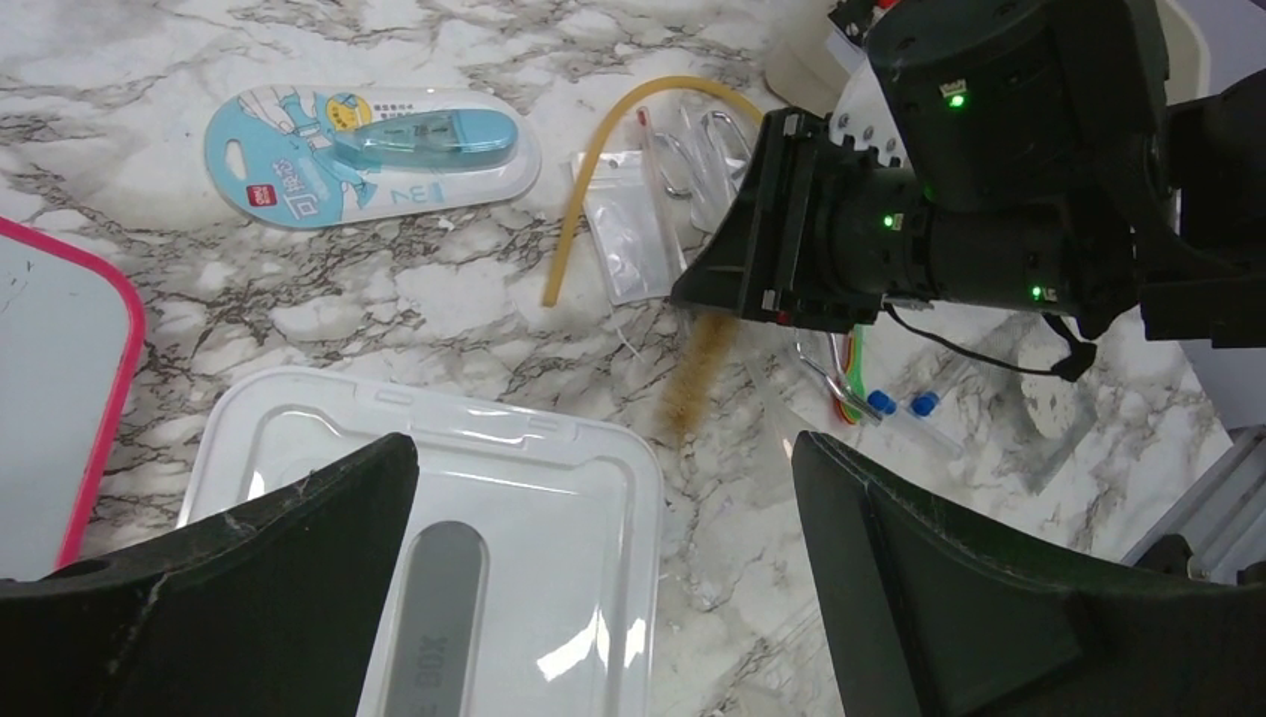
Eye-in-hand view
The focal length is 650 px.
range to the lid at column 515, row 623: 29.7 centimeters.
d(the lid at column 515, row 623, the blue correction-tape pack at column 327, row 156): 25.2 centimeters.
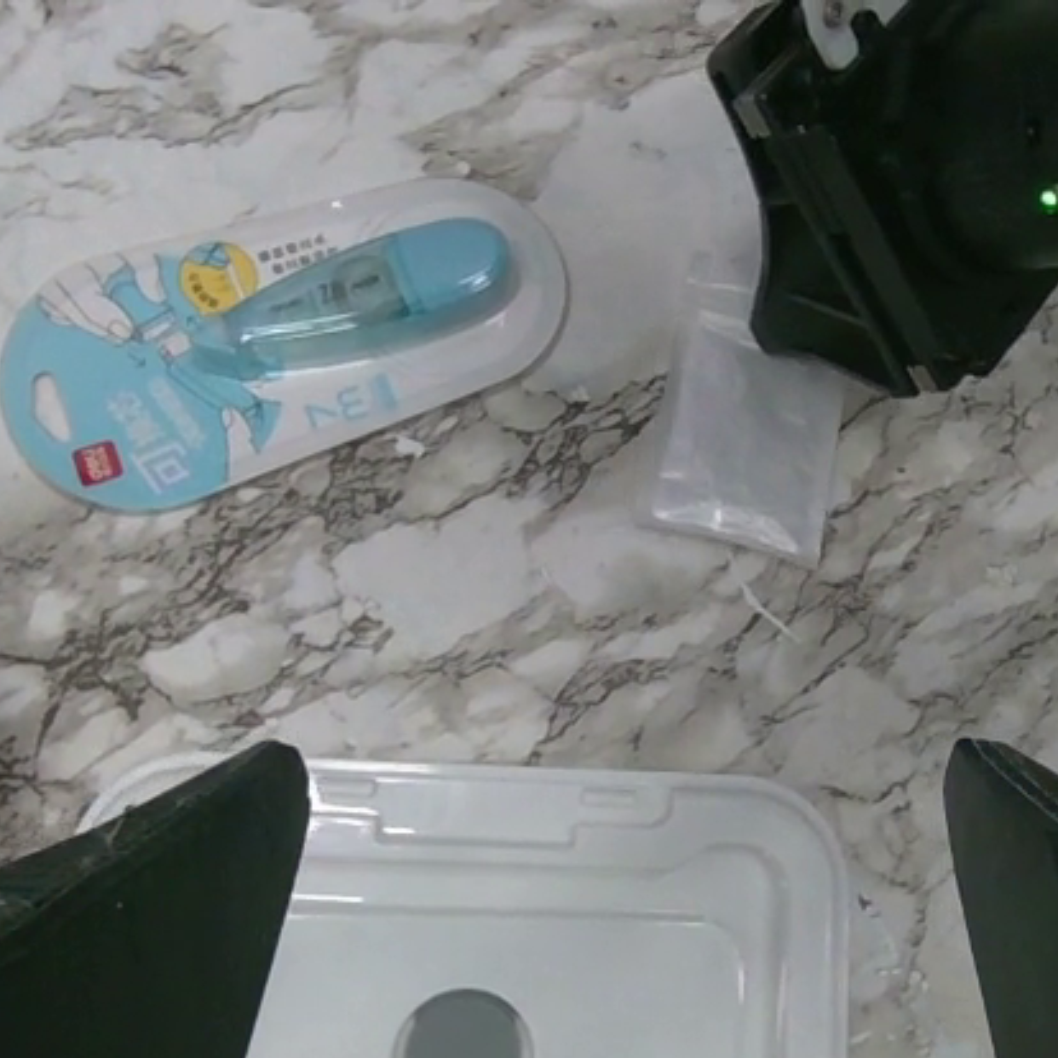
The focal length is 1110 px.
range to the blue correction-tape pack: 31.9 centimeters.
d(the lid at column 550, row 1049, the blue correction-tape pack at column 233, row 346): 21.8 centimeters.
